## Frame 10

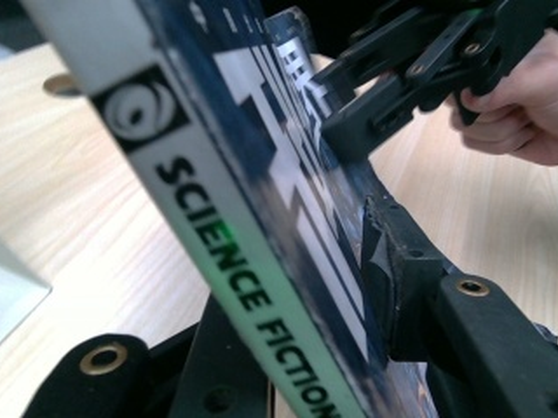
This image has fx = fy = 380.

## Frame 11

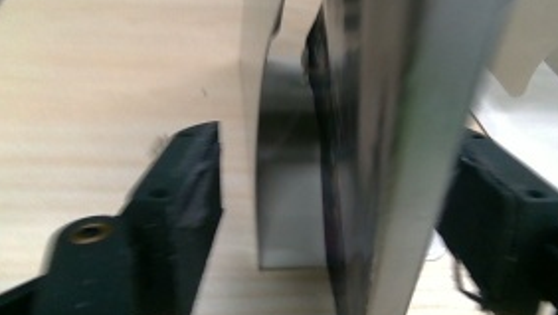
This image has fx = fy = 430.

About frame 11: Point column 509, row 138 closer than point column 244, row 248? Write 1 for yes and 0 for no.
0
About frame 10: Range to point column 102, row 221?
The camera sees point column 102, row 221 at a depth of 0.271 metres.
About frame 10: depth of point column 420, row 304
Point column 420, row 304 has a depth from the camera of 0.077 metres.
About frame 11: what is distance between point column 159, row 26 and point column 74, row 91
The distance separating point column 159, row 26 and point column 74, row 91 is roughly 0.073 metres.
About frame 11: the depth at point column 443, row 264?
Point column 443, row 264 has a depth from the camera of 0.183 metres.
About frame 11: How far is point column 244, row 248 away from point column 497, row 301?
The distance from point column 244, row 248 to point column 497, row 301 is 0.111 metres.
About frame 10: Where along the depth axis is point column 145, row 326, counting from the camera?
The range from the camera to point column 145, row 326 is 0.222 metres.
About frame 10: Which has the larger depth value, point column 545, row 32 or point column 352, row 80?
Measured from the camera, the farther of point column 545, row 32 and point column 352, row 80 is point column 352, row 80.
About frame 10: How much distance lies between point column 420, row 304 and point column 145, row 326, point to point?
As the crow flies, point column 420, row 304 to point column 145, row 326 is 0.186 metres.
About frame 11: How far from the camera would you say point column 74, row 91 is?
Relative to the camera, point column 74, row 91 sits at a depth of 0.222 metres.
